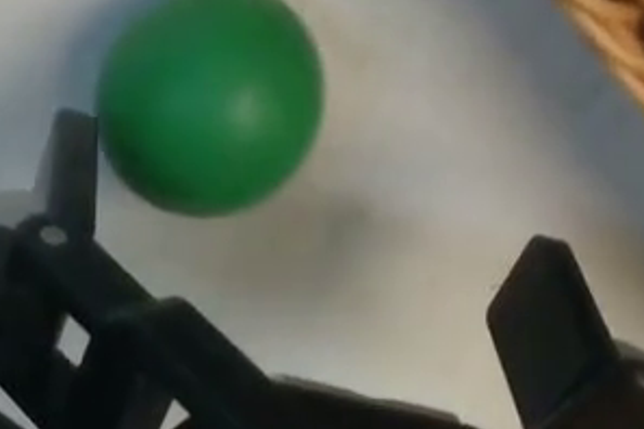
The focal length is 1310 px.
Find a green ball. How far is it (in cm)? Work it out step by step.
Position in the image: (211, 94)
Edges: (125, 183), (295, 13)
Size in pixels = √((295 − 125)² + (183 − 13)²) = 240 px
Actual size ≈ 4.4 cm
Depth = focal length × actual size / size in pixels = 1310 × 4.4 / 240 = 24.0 cm
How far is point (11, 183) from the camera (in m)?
0.286
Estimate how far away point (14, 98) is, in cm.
27.3
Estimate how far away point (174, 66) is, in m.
0.232
